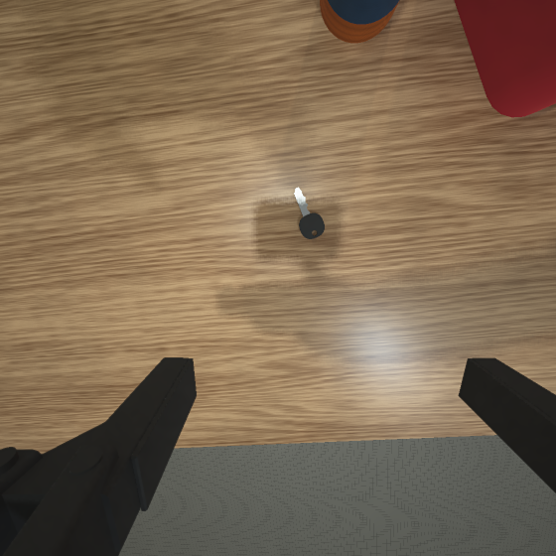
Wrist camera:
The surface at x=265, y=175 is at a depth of 173 millimeters.
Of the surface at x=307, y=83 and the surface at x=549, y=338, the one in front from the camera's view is the surface at x=307, y=83.
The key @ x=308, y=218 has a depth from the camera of 176 millimeters.
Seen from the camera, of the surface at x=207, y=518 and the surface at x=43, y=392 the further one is the surface at x=207, y=518.
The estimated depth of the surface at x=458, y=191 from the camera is 170 millimeters.
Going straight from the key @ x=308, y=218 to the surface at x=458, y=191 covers 108 millimeters.
